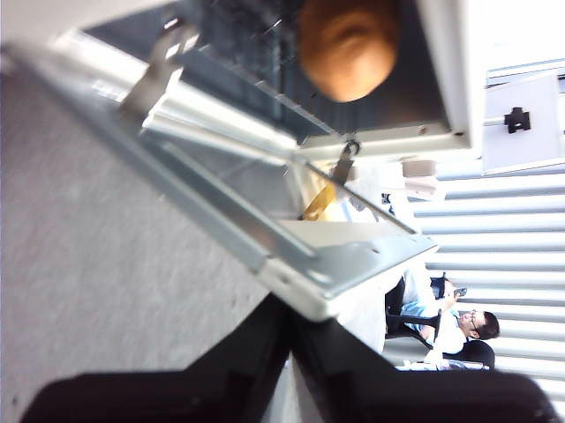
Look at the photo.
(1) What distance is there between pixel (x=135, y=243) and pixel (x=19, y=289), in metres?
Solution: 0.075 m
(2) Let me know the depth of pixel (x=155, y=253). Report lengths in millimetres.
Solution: Close to 281 mm.
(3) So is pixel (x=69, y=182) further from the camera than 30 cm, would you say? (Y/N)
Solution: N
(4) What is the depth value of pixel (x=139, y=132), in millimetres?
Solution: The depth is 149 mm.
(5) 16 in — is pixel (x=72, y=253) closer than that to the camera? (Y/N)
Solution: Y
